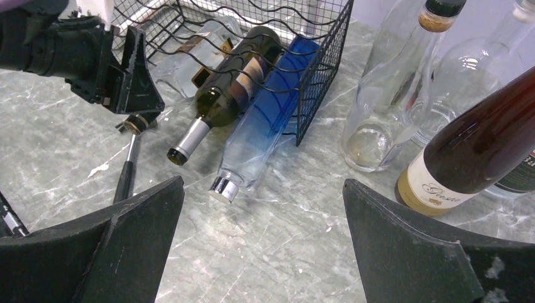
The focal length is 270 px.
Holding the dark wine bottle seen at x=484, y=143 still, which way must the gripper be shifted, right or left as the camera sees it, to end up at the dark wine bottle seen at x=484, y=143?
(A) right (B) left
(A) right
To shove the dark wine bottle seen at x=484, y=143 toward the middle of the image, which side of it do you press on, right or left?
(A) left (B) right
(B) right
